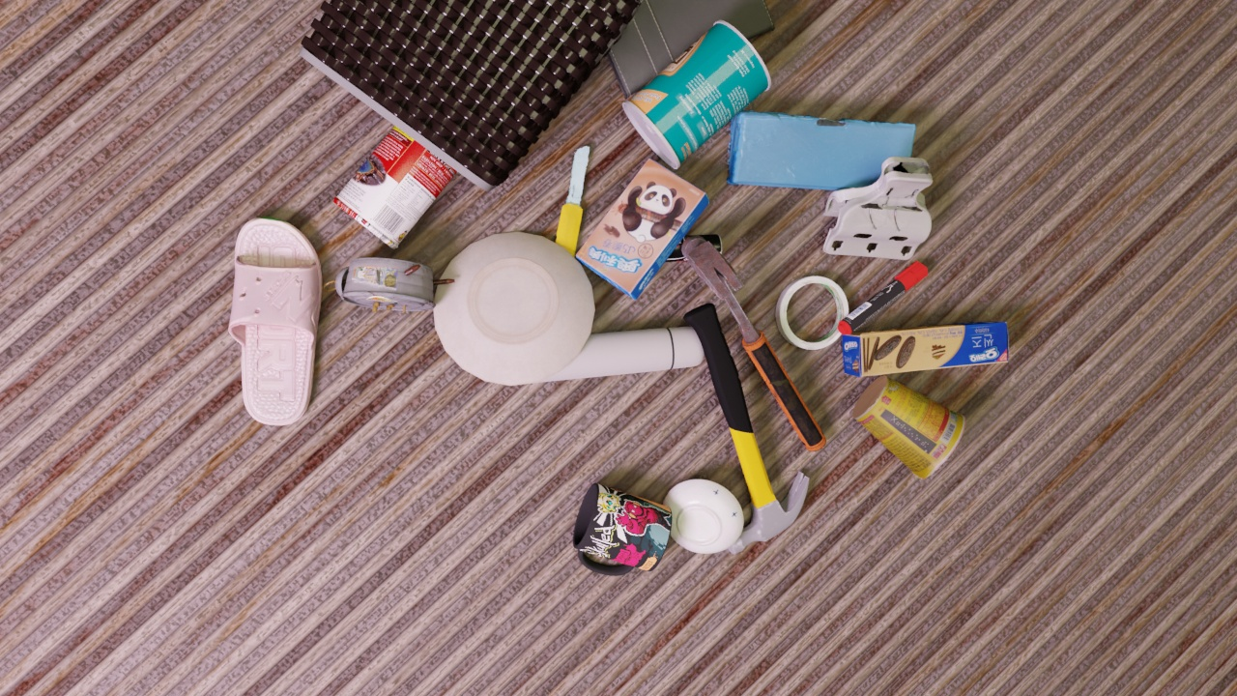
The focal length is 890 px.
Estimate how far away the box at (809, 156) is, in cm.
111.6
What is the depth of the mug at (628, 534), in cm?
109.0
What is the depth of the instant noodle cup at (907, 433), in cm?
113.6
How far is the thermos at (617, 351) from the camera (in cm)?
107.8
